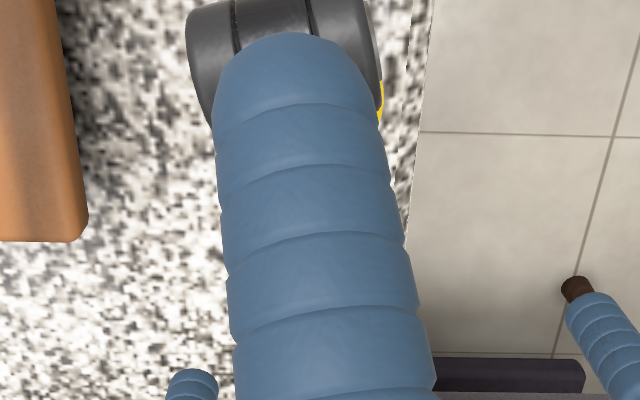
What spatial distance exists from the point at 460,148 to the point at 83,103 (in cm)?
110.7

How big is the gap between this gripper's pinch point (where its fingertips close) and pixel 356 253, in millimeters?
130

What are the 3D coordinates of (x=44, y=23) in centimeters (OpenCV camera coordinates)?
(-10.4, -6.6, 23.1)

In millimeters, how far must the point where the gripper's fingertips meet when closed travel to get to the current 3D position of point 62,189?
149

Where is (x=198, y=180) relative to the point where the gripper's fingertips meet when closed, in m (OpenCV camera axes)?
(-0.073, -0.025, 0.129)

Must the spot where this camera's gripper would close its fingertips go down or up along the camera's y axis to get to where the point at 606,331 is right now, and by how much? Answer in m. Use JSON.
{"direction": "down", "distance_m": 0.021}

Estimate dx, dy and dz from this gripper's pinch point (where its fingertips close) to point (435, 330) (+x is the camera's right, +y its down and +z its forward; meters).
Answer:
(0.278, 0.313, 1.367)

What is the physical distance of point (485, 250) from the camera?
1.43 m

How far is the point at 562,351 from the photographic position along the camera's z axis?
1583 millimetres

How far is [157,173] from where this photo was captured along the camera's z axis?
0.990 feet

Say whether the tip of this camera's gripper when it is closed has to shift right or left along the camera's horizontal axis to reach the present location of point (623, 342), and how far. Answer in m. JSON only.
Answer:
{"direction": "right", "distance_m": 0.068}

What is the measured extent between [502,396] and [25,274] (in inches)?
38.20

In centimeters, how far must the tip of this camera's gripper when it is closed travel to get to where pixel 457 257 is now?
130.9

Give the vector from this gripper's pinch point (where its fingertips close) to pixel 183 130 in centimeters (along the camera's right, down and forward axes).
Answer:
(-7.8, -4.8, 11.7)

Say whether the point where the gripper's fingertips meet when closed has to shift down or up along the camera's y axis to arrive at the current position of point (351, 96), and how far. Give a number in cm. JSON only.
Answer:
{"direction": "up", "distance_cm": 2.4}

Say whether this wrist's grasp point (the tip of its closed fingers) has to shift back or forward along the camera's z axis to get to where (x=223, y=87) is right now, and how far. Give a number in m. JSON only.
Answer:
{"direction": "back", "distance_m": 0.119}

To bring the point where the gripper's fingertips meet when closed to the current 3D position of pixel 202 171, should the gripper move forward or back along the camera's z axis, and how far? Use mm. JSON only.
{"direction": "forward", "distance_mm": 127}

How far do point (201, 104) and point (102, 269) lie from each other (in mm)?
291

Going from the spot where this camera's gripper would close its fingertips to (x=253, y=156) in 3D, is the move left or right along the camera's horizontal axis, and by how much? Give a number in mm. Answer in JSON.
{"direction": "left", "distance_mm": 18}

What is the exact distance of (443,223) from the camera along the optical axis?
1.40 metres
